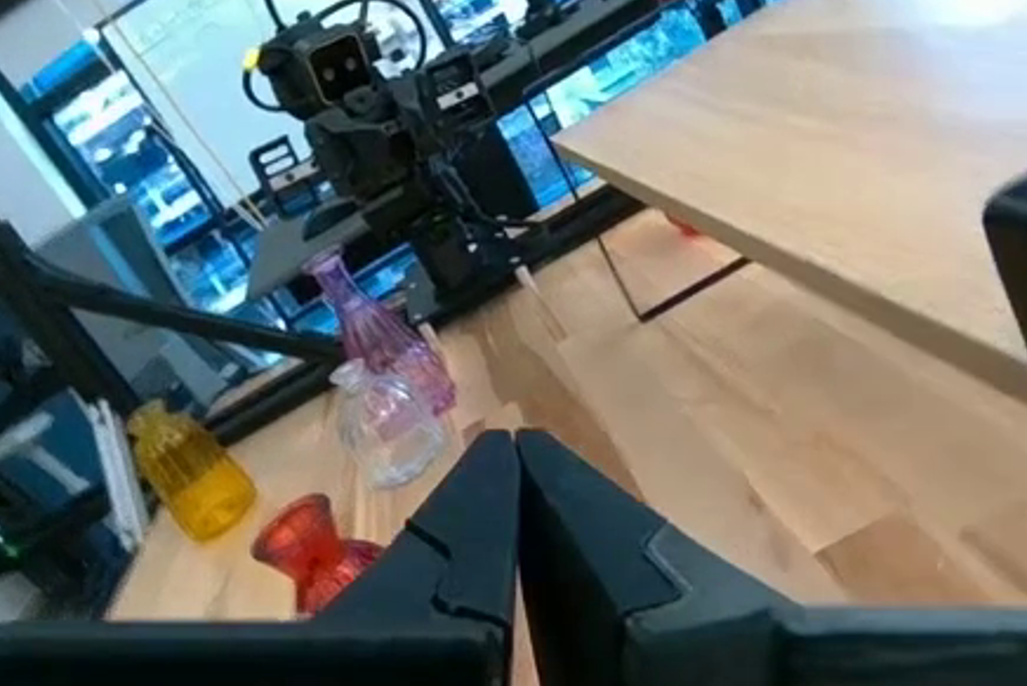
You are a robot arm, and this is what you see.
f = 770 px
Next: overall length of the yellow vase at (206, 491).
114 millimetres
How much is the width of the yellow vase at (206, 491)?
57 millimetres
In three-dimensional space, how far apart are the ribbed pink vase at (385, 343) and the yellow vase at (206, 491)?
195 millimetres
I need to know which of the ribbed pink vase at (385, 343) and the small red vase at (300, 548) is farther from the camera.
the ribbed pink vase
